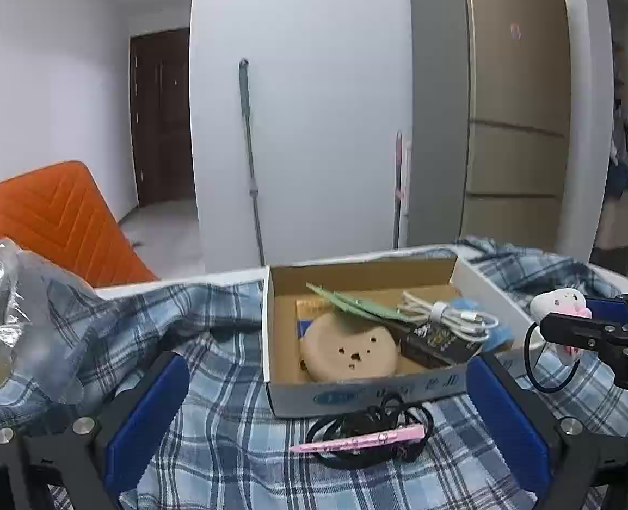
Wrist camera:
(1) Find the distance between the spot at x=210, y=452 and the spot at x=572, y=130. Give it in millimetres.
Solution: 1782
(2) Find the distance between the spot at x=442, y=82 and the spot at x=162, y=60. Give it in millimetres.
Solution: 3513
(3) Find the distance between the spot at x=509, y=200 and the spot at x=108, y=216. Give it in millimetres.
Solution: 1302
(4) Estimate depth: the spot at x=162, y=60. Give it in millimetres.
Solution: 3169
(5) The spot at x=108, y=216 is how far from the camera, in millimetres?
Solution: 793
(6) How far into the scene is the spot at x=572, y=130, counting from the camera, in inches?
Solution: 45.8
